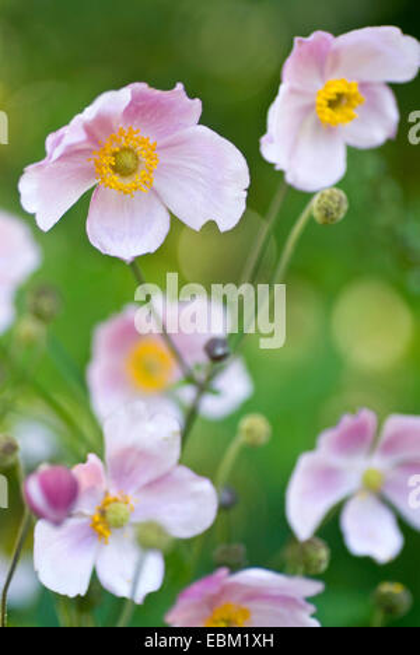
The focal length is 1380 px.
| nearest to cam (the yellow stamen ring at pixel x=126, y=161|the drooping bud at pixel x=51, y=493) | the drooping bud |
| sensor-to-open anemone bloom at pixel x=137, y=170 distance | 16.5 in |
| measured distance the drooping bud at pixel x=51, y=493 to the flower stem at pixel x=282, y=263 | 4.7 in |
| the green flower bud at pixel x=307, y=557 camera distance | 16.7 in |
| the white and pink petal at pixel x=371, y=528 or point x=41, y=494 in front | point x=41, y=494 |
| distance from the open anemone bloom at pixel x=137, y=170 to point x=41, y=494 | 5.0 in |
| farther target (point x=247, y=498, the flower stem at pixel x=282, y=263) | point x=247, y=498 |
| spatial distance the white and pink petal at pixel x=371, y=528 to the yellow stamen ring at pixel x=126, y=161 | 6.0 in |
